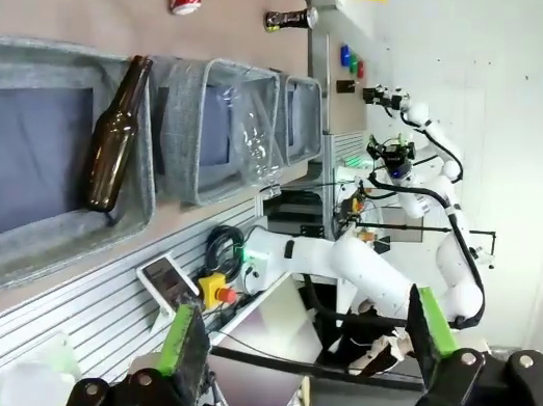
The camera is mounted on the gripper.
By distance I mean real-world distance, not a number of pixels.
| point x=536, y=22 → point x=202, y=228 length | 362.0 centimetres |
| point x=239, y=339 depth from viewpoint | 104.1 centimetres |
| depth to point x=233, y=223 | 111.8 centimetres |
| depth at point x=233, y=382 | 94.9 centimetres |
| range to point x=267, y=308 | 122.0 centimetres |
